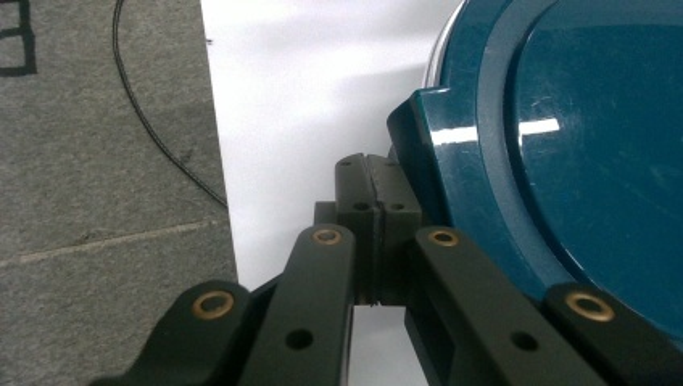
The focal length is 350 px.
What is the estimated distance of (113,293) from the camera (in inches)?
29.24

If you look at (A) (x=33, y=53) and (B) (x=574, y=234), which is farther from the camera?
(A) (x=33, y=53)

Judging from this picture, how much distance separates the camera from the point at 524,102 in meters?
0.098

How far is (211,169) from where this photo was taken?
0.828 m

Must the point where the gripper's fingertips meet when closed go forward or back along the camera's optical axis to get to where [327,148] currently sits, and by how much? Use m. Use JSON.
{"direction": "forward", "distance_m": 0.045}

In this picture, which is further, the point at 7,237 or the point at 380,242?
the point at 7,237

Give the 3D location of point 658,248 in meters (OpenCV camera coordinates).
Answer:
(0.086, 0.015, 0.095)

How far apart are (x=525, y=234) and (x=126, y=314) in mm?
858

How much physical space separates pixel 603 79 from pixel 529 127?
0.101ft

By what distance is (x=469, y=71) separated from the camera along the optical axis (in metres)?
0.100

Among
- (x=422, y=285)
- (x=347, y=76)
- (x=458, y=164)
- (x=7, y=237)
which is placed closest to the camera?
(x=422, y=285)

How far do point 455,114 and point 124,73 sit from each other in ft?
3.171

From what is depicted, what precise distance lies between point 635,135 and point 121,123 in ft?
3.105

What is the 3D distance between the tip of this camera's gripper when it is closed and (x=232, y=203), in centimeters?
6.0

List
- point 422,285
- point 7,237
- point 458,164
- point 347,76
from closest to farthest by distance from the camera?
point 422,285 → point 458,164 → point 347,76 → point 7,237

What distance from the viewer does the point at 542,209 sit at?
0.304 ft

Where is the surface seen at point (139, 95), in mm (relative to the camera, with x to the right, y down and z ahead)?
(-486, -235, 835)

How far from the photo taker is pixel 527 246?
92mm

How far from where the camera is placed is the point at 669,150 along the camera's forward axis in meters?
0.101

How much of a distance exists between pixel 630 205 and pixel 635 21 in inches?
2.40

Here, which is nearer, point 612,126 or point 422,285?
point 422,285

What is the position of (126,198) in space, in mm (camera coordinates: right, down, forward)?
(-486, 12, 784)

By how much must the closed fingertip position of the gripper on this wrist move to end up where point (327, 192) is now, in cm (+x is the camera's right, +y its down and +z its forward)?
(-1.1, 0.4, 4.0)

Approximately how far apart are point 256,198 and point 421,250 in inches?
3.43

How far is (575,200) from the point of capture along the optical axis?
94 millimetres

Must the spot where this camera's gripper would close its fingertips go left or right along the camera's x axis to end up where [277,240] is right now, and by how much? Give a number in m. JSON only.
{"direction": "left", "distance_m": 0.030}

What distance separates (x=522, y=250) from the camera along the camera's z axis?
0.300 ft
